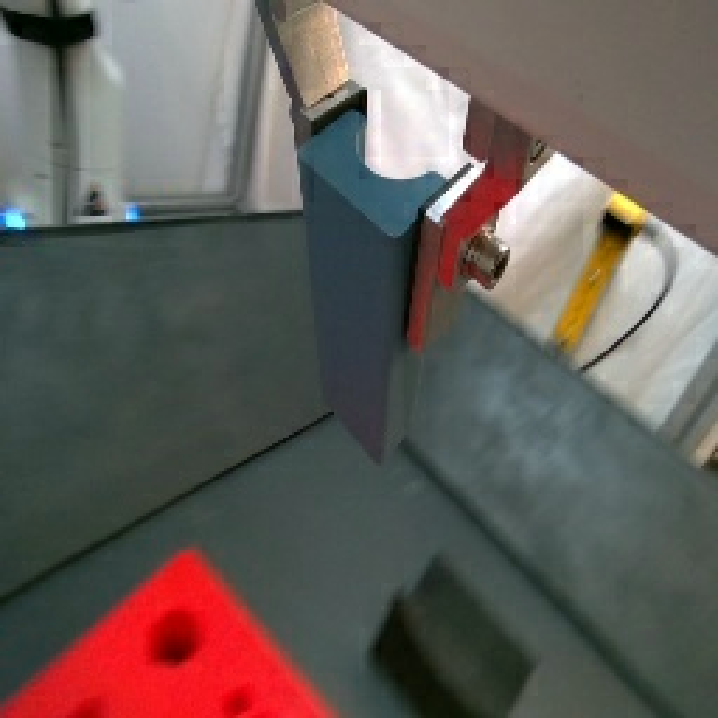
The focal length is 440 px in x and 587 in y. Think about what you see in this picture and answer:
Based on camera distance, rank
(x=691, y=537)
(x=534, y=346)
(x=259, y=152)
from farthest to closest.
(x=259, y=152) → (x=534, y=346) → (x=691, y=537)

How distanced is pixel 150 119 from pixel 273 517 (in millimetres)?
737

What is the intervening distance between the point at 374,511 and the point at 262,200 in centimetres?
70.4

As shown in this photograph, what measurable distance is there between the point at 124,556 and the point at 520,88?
42.8cm

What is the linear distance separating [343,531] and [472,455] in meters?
0.203

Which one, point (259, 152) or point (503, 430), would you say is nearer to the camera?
point (503, 430)

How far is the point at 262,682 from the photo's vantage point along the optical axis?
31.1 centimetres

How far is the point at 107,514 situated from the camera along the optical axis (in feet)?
1.291

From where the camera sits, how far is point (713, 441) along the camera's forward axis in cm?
57.4

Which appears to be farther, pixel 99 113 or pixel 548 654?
pixel 99 113

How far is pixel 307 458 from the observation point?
54.8cm

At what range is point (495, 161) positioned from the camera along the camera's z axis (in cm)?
9.5

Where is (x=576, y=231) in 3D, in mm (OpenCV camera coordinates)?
(330, -144, 638)

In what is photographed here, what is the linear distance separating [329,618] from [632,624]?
348 mm

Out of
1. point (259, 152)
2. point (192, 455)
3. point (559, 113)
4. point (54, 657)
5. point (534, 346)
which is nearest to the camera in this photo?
point (559, 113)

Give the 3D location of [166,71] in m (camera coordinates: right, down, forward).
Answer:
(-0.376, -0.447, 0.891)

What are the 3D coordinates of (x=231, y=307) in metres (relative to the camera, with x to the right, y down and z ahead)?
(-0.137, -0.048, 0.506)

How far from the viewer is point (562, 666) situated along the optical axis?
1.525 feet

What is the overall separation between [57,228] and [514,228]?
0.607m

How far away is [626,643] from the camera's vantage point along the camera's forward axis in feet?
1.596

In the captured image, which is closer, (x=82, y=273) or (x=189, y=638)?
(x=189, y=638)

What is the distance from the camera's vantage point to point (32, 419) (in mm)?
358

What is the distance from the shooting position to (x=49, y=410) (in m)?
0.367
